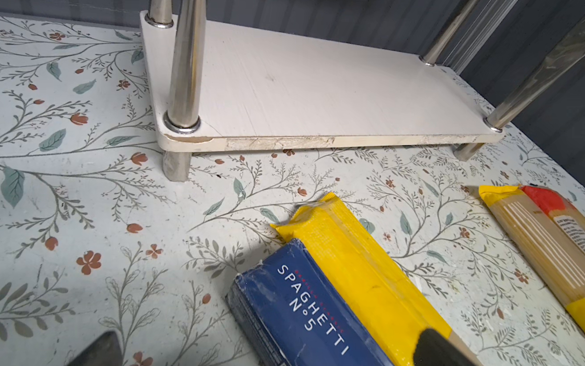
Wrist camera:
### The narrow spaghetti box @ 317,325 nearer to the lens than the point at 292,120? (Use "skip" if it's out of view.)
yes

